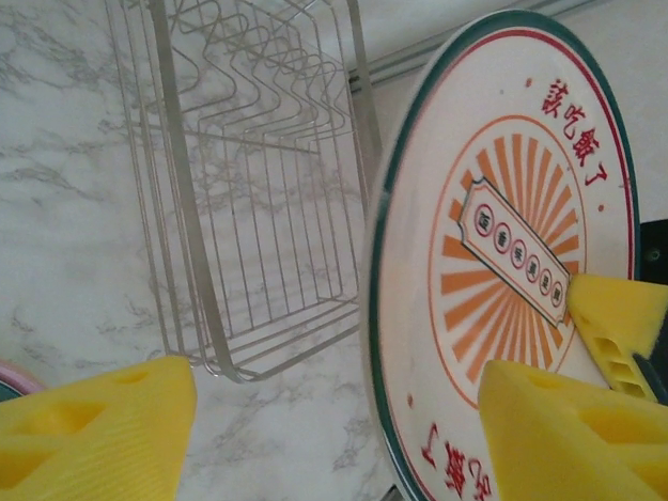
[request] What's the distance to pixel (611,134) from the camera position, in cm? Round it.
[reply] 19 cm
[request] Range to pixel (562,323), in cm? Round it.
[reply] 18 cm
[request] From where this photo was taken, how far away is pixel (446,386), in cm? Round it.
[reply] 13 cm
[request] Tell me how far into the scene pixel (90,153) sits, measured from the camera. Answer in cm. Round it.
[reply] 33 cm
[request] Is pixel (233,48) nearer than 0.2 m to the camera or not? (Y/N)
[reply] N
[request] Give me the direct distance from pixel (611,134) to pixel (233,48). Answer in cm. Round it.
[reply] 42 cm
